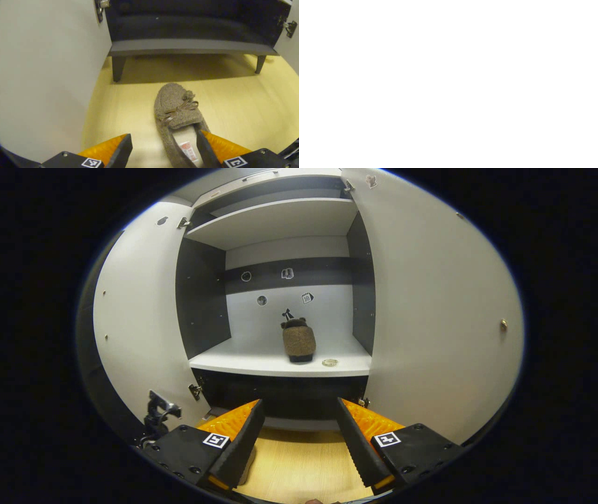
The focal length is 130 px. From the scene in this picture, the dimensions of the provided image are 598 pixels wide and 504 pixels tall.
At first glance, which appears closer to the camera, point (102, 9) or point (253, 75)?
point (102, 9)

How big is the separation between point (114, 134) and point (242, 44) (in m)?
0.379

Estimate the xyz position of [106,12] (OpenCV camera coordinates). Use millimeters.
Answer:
(-89, -158, 206)

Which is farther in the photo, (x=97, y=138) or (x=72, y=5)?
(x=97, y=138)

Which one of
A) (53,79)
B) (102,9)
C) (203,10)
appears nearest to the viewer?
(53,79)

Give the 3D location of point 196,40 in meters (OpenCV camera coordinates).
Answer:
(0.103, -0.108, 0.254)

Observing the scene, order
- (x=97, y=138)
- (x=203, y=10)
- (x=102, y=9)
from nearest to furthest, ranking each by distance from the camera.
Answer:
(x=102, y=9) < (x=97, y=138) < (x=203, y=10)

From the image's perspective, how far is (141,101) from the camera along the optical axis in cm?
29.1

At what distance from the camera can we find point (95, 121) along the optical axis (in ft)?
0.852

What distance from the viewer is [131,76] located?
0.345 metres

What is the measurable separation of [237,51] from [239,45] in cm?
3.1

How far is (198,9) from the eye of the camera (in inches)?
13.79

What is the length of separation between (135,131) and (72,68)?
0.598 ft

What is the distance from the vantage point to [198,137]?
138mm

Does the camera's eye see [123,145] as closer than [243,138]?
Yes

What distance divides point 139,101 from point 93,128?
0.131 metres

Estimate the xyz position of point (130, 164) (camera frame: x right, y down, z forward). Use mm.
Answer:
(-40, 175, 196)

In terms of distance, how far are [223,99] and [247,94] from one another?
8.4 cm

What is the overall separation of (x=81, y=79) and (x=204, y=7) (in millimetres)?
452

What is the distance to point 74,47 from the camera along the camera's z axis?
12.3 cm

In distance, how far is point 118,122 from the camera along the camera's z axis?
25.6 centimetres

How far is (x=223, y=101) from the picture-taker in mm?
268

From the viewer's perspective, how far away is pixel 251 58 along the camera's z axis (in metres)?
0.366
